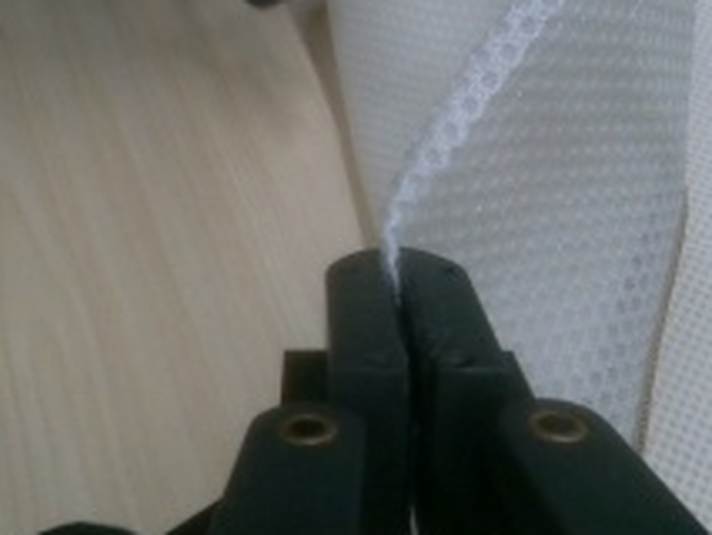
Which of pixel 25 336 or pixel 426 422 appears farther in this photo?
pixel 25 336

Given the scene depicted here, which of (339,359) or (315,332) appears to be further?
(315,332)

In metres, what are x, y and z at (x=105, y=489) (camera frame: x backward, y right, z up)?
(-0.202, -0.071, -0.063)

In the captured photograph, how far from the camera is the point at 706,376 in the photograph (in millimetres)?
237

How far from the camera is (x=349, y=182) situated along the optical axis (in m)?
0.253

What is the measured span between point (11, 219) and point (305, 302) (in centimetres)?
10.0

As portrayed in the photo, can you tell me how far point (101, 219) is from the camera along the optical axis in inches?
9.28

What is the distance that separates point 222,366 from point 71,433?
1.86 inches

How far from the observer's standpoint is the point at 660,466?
0.221m

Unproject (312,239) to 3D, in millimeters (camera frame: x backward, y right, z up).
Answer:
(-243, -15, 10)

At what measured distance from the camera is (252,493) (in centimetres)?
6.1

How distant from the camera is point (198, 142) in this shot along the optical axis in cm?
25.2

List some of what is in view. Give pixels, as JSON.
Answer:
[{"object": "white mesh cloth", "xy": [549, 162]}]

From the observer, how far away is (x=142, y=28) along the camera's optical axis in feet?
0.883

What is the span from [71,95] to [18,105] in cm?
1.9

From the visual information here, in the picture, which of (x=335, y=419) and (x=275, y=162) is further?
(x=275, y=162)

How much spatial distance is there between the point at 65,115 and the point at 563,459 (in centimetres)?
23.1

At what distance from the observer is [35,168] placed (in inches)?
9.44
